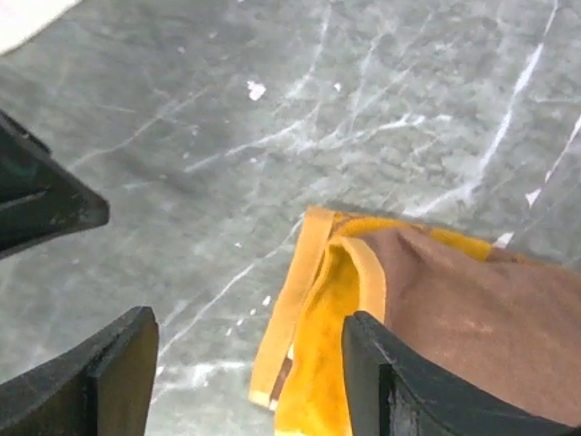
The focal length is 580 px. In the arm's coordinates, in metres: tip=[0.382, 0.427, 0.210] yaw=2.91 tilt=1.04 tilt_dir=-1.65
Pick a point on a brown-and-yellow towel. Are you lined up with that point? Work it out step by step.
Brown-and-yellow towel: at (565, 340)
Going straight down, the gripper lands at: (349, 334)
Offset right in the picture ≈ 0.110 m
Offset up in the picture ≈ -0.005 m
Picture right, in the arm's axes = (cos(yaw), sin(yaw)) = (cos(2.91), sin(2.91)) = (-0.973, 0.230)
Picture up, in the arm's axes = (-sin(yaw), cos(yaw)) = (-0.230, -0.973)
Move = offset right × picture right + offset up × picture up = 0.110 × (-0.973, 0.230) + (-0.005) × (-0.230, -0.973) = (-0.106, 0.030) m
New position = tip + move = (0.382, 0.427) + (-0.106, 0.030) = (0.276, 0.457) m
Distance to move = √((-0.106)² + 0.030²) = 0.110 m
Lined up (within 0.02 m)? 0.110 ≥ 0.02, so no
